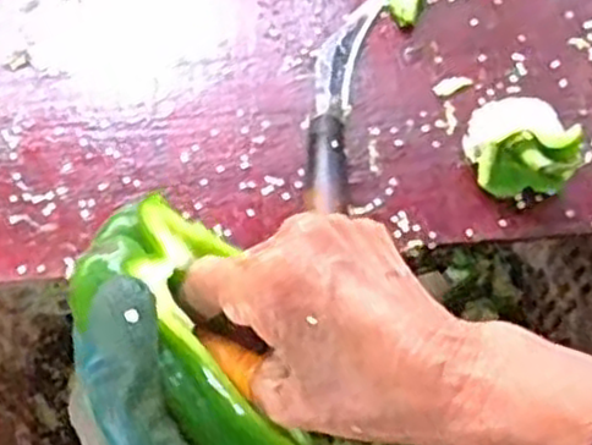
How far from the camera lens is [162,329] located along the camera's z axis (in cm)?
31.0

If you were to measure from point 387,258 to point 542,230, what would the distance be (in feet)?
0.753

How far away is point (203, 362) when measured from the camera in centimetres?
31.6

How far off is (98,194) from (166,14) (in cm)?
15.0

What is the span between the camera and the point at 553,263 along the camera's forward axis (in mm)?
795

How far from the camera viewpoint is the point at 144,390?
0.295 m

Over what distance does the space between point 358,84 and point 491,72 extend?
0.085 metres

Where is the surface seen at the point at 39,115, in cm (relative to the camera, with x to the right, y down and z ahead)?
(-17.3, -7.2, 56.8)

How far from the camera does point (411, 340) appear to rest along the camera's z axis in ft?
1.032

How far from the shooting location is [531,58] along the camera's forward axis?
595 mm

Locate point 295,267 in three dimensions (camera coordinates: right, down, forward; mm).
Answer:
(-1, 16, 315)

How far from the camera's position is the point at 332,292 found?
0.313 meters

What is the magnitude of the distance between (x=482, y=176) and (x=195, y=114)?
0.185 metres

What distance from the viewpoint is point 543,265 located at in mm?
811

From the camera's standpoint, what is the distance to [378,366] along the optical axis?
30.8 cm

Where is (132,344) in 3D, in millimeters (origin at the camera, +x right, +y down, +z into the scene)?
(-56, 42, 291)
